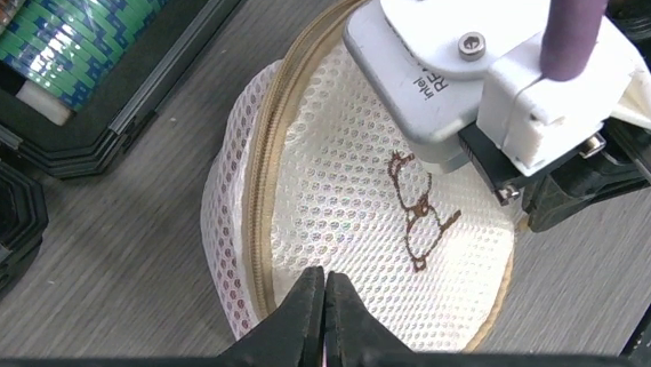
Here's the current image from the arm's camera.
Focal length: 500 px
[request] If the picture were gradually cropped from its right side, which of the brown bra motif located at (420, 212) or the tan zipper located at (319, 38) would survive longer?
[reply] the tan zipper
[request] Which direction, left or right, in the camera's frame, would you tell someone to slide the gripper so it sits level with the brown bra motif located at (420, 212) side to side?
[reply] right
[request] If the screen darkens row by row starting at the top, which of the tan zipper located at (319, 38) or the brown bra motif located at (420, 212) goes dark first?
[reply] the tan zipper
